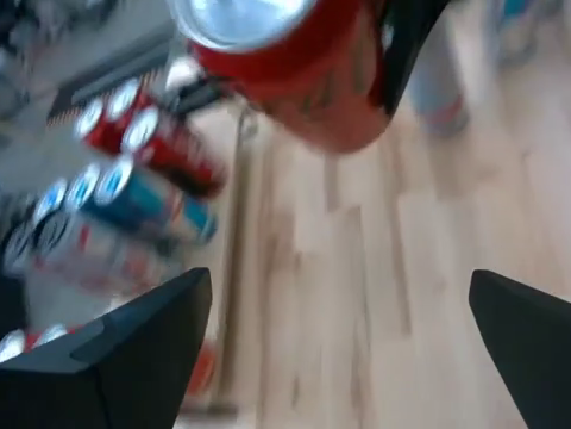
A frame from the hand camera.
1. I want to know how far the spot at (x=215, y=203) is from the spot at (x=450, y=48). Report lengths in centimetres. Reply in plain English.
I get 32.2 cm.
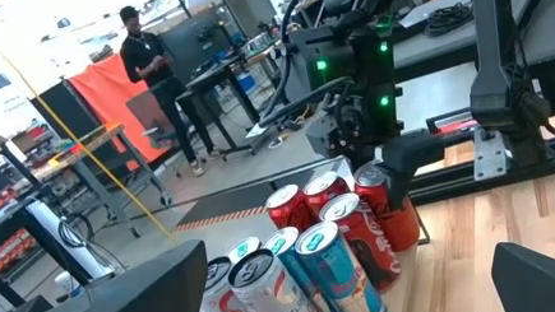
2. I want to know how far the spot at (x=49, y=23) is from the spot at (x=84, y=106). Report lengths in centimetres. Reply in plain English.
I get 132.5 cm.
